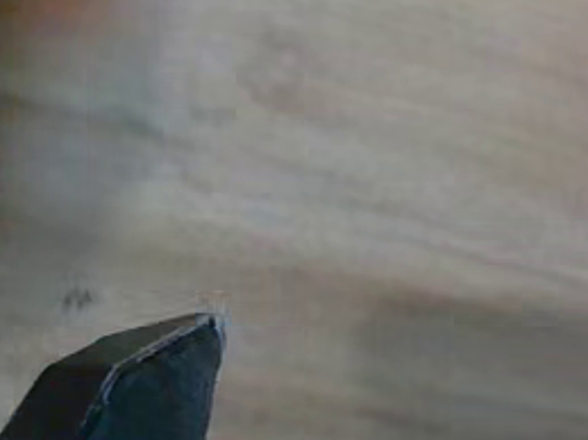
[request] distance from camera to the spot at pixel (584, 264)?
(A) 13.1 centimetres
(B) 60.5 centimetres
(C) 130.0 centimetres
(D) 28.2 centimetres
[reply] (A)
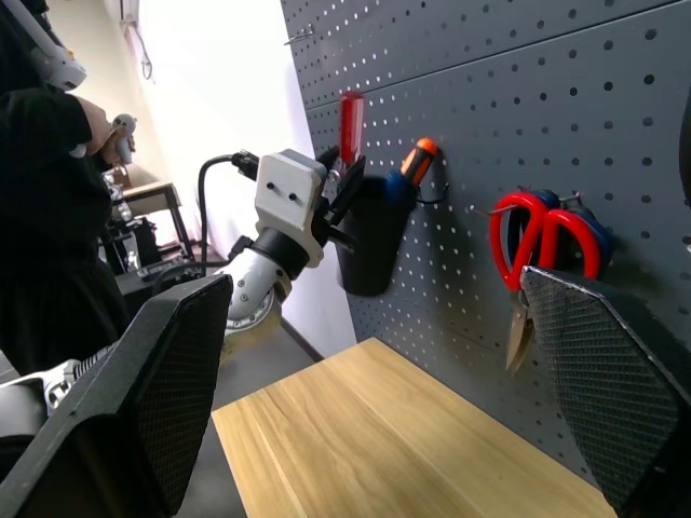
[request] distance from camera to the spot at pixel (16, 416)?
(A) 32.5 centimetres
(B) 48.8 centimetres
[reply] (A)
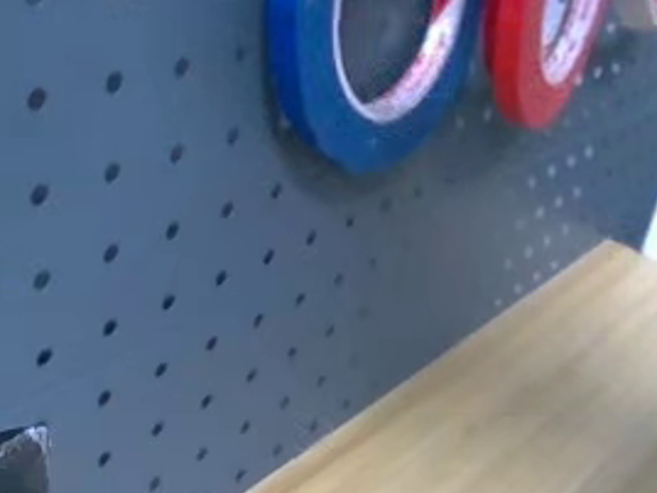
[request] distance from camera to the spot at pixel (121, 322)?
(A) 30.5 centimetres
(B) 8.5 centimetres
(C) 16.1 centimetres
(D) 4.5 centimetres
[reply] (A)
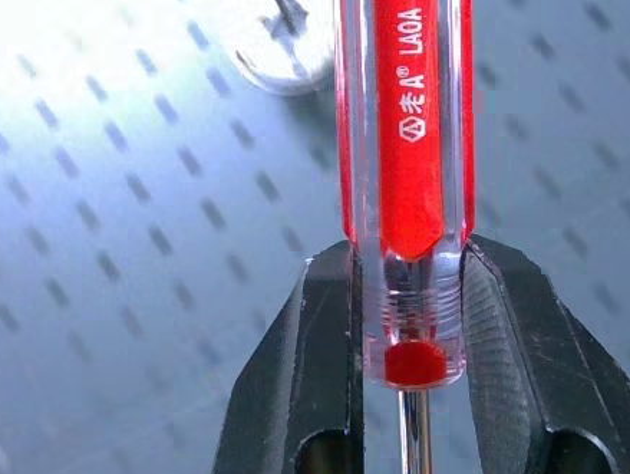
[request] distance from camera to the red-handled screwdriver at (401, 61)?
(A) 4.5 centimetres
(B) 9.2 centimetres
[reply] (B)
